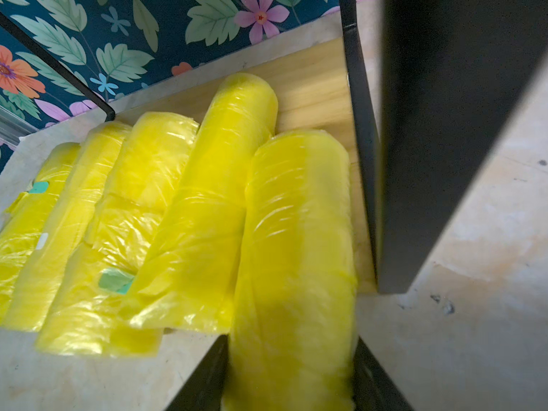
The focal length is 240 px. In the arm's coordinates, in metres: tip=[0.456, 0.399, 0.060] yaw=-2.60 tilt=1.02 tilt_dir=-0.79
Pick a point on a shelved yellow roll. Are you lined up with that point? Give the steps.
Shelved yellow roll: pixel (288, 382)
Spot straight below the gripper: (283, 346)
Error right in the image ≈ 0.009 m
Error up in the image ≈ -0.010 m
Image right, in the arm's axes = (cos(yaw), sin(yaw)) = (cos(-2.60), sin(-2.60)) = (-0.857, -0.516)
Image up, in the arm's axes = (-sin(yaw), cos(yaw)) = (0.516, -0.857)
Move = error right · image right + error up · image up = 0.009 · (-0.857, -0.516) + (-0.010) · (0.516, -0.857) = (-0.013, 0.004) m
Goal = tip + move = (0.456, 0.399) + (-0.013, 0.004) = (0.443, 0.403) m
Distance to move = √((-0.013)² + 0.004²) = 0.014 m
Lined up (within 0.02 m)? 0.014 < 0.02, so yes
